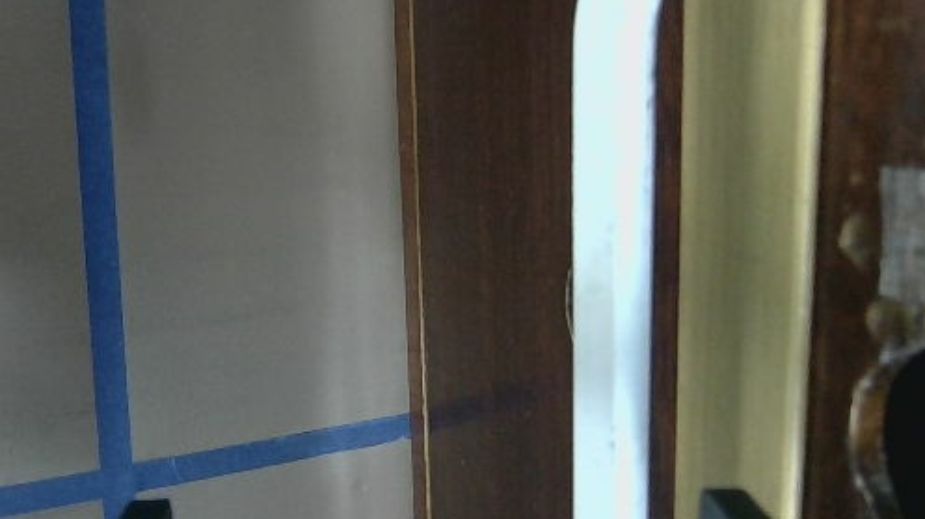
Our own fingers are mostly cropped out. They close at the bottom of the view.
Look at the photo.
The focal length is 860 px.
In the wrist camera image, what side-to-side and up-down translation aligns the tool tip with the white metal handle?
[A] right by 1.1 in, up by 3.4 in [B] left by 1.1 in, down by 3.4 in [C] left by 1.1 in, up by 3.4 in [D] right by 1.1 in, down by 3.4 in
A
